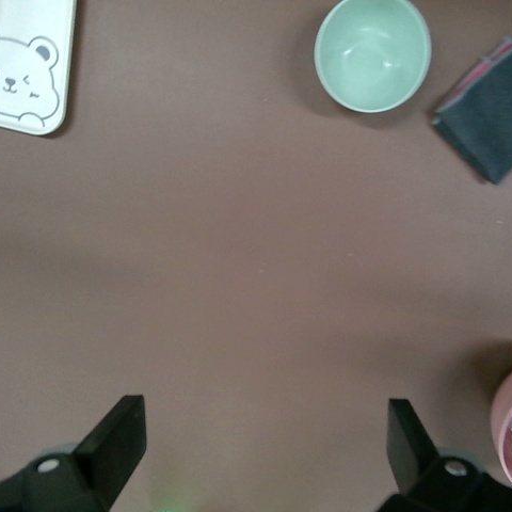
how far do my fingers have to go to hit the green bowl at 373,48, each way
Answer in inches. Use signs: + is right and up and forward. (4.0, 10.3, 13.3)
